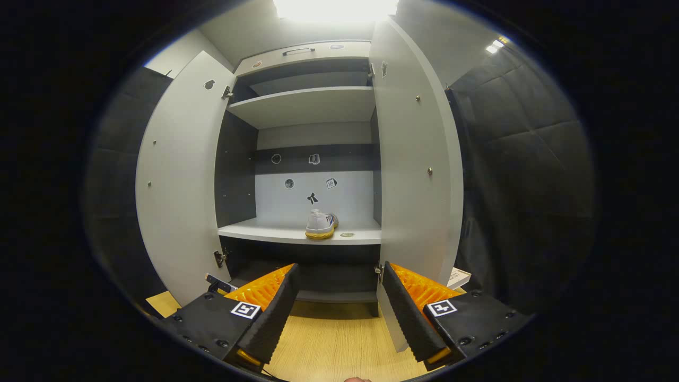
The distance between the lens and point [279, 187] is 65.7 cm.
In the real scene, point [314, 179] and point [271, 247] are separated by 36.5 cm, point to point.
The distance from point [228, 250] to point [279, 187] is 34.7 cm.
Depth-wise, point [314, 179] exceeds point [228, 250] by 22.3 cm.
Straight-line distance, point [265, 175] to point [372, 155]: 44.6 cm.
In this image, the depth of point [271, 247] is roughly 62.9 cm.
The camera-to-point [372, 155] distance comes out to 64.5 cm.
